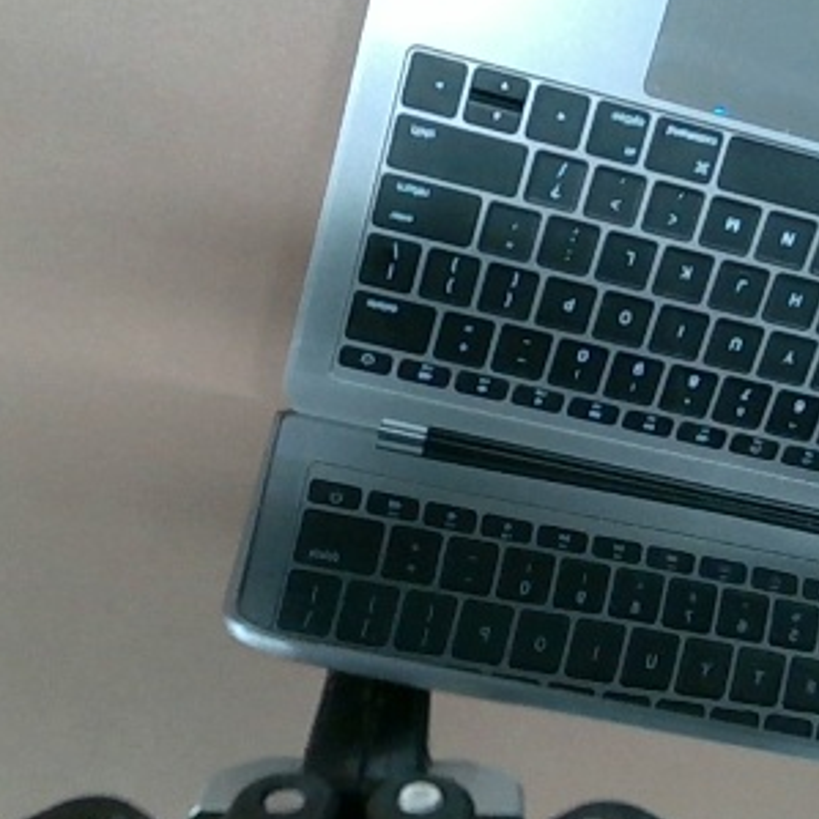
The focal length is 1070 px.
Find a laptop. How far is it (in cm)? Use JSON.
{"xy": [809, 195], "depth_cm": 32.8}
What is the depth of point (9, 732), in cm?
36.8
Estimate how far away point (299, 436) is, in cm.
32.0
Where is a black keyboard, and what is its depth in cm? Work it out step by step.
Position in the image: (584, 258)
Opposite edges: (738, 455), (813, 158)
Size in the image = sqrt((813 - 738)^2 + (455 - 158)^2) = 306 px
Physical size: about 9.9 cm
Distance = focal length * physical size / size in the image = 1070 * 9.9 / 306 = 34.6 cm
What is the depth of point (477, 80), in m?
0.31
